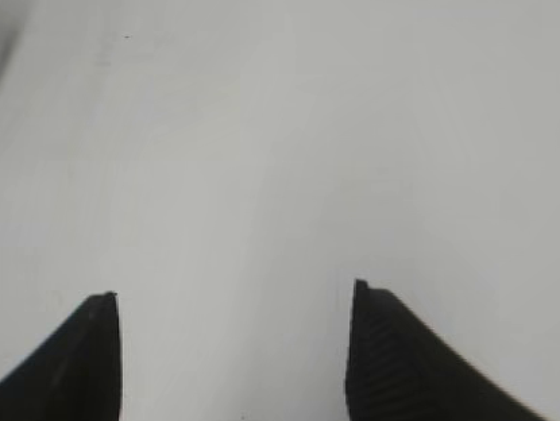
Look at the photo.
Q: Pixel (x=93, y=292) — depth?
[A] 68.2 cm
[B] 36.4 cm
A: [B] 36.4 cm
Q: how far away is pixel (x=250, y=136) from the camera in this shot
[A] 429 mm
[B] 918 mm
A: [A] 429 mm
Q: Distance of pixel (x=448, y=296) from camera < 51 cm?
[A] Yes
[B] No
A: [A] Yes
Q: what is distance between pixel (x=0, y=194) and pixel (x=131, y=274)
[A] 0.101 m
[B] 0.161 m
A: [A] 0.101 m
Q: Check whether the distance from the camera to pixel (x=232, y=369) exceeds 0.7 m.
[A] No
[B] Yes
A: [A] No
